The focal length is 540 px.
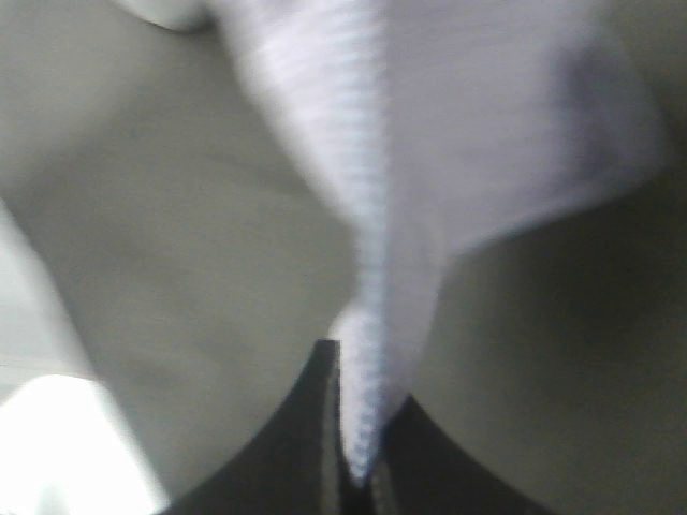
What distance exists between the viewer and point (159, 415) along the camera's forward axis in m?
0.343

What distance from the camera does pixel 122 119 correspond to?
436 millimetres

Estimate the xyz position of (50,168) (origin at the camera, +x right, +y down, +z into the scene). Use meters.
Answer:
(-0.240, -0.058, 0.445)

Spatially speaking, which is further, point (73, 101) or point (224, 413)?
point (73, 101)

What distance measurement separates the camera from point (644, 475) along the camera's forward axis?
0.258 metres

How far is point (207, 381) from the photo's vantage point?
340 mm

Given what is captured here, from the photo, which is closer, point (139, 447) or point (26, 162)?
point (139, 447)

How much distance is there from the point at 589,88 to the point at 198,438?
0.310 meters

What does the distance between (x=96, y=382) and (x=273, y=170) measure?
0.616 feet

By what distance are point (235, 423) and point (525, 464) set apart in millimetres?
165

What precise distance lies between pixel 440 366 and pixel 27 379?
29.4 centimetres

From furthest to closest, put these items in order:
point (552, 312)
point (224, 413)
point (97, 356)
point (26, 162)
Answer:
point (26, 162), point (97, 356), point (224, 413), point (552, 312)

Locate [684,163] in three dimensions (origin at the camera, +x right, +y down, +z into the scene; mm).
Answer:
(184, -41, 294)

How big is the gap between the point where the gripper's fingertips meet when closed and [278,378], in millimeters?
216

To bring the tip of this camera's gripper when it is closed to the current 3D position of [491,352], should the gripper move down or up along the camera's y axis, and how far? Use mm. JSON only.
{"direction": "down", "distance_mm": 31}

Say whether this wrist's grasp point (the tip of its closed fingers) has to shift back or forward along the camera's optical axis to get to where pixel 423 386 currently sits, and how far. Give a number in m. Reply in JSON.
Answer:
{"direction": "forward", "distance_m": 0.179}

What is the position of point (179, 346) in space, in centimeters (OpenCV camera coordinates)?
(-10.8, 7.0, 35.4)

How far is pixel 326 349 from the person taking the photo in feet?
0.359

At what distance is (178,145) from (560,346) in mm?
299

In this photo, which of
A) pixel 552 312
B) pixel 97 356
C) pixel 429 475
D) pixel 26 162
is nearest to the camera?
pixel 429 475

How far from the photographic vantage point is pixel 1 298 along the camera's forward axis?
1.368 ft

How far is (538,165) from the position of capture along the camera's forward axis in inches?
11.86

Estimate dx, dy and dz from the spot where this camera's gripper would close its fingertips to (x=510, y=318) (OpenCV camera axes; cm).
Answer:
(9.2, 1.2, 17.6)

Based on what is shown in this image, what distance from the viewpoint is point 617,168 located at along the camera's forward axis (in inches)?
11.76

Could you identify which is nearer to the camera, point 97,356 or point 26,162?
point 97,356

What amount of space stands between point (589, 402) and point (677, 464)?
0.045m

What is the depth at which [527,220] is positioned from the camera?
304mm
